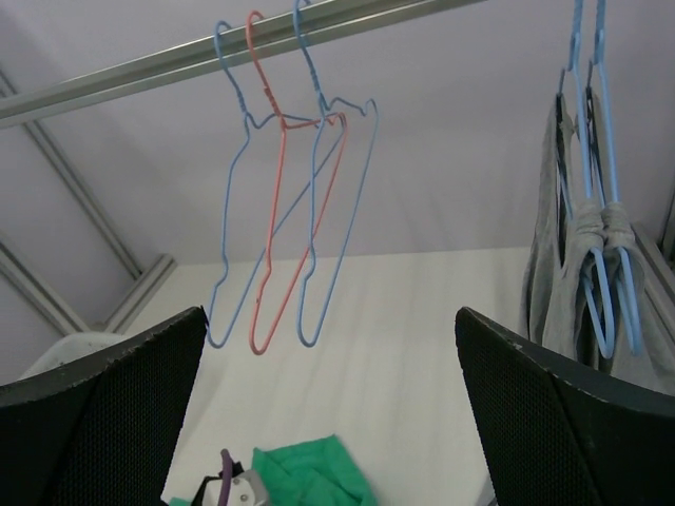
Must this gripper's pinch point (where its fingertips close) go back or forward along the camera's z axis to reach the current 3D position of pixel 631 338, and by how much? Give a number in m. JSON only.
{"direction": "forward", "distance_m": 0.075}

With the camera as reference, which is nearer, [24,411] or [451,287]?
[24,411]

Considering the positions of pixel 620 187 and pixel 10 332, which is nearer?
pixel 620 187

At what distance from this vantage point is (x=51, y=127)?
0.888 m

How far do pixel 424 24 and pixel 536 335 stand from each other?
1.513 ft

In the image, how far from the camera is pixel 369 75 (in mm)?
664

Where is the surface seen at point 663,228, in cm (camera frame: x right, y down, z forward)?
(56.4, -4.9, 70.6)

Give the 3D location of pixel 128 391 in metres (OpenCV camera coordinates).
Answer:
(-0.048, 0.031, 0.093)

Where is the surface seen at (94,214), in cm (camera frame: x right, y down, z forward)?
(-59.5, -10.3, 100.3)

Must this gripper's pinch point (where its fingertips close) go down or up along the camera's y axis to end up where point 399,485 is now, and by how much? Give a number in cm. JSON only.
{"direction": "down", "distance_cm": 26.5}

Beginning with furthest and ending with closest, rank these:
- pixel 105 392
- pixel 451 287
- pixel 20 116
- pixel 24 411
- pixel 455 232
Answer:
pixel 455 232 → pixel 451 287 → pixel 20 116 → pixel 105 392 → pixel 24 411

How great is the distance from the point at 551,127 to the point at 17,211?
0.984 metres

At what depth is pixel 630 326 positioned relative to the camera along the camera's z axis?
230mm

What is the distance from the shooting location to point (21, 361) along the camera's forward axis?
84.0cm

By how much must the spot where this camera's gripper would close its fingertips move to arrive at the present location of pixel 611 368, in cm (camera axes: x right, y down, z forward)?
(23.6, 7.5, 19.7)

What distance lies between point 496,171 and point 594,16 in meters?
0.252

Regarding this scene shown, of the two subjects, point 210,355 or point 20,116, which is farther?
point 210,355

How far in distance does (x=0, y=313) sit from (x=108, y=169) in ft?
1.194

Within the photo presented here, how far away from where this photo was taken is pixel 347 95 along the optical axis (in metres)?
0.694

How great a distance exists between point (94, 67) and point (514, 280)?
34.27 inches

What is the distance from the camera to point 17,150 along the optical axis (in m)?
0.853

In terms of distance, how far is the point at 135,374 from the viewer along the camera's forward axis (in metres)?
0.097

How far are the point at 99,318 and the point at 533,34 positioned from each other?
108.3 cm

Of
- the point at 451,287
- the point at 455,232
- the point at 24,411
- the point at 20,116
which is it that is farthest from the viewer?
the point at 455,232

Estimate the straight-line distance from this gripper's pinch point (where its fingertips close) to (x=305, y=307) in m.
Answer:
0.683

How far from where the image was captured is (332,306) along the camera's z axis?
0.806 meters

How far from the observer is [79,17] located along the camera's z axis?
28.09 inches
